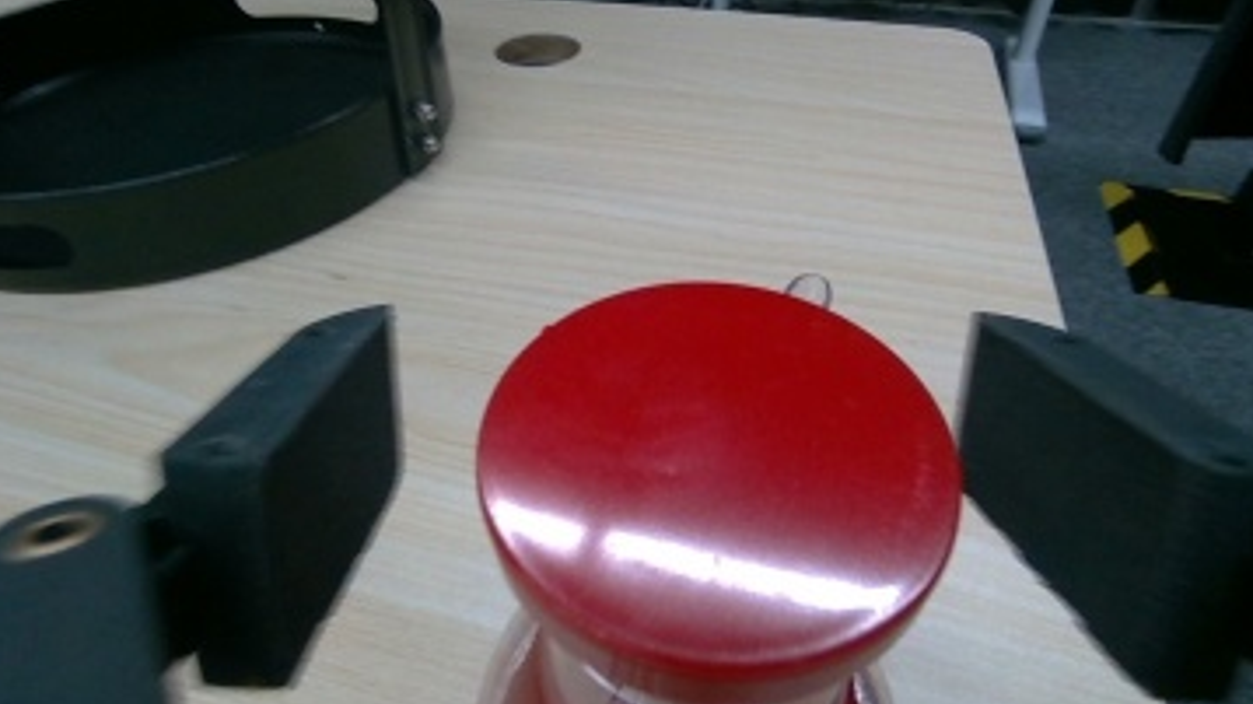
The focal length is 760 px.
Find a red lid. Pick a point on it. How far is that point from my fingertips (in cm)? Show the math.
Where the fingertips would meet: at (671, 345), depth ≈ 11.2 cm
Red lid: at (722, 481), depth ≈ 6.6 cm
Ahead = object depth - fingertip depth = 6.6 - 11.2 = -4.6 cm
Right of the fingertips ≈ 0.1 cm
Down from the fingertips ≈ 0.9 cm
Total distance = √(ahead² + right² + down²) = √((-4.6)² + 0.1² + 0.9²) = 4.7 cm
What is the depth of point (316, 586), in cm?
7.0
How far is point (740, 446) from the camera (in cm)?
6.8
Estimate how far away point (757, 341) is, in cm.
7.8
